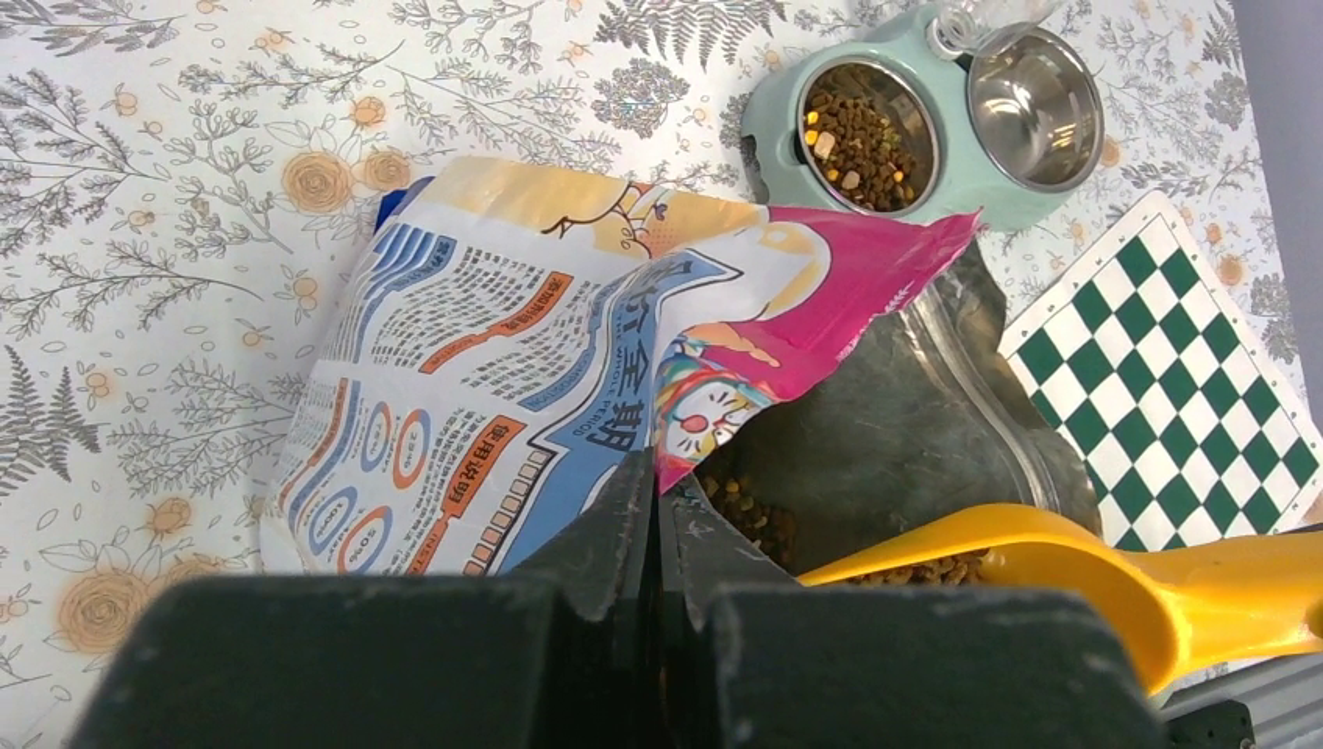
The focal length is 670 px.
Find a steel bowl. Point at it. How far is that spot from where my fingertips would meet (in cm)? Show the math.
Where the fingertips would meet: at (654, 466), depth ≈ 14.9 cm
Steel bowl: at (1035, 102), depth ≈ 54.4 cm
Forward = object depth − fingertip depth = 54.4 − 14.9 = 39.5 cm
Right of the fingertips ≈ 30.5 cm
Down from the fingertips ≈ -24.7 cm
Distance = √(forward² + right² + down²) = √(39.5² + 30.5² + (-24.7)²) = 55.7 cm
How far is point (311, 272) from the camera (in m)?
0.402
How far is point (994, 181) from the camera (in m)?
0.495
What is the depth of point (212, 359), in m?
0.383
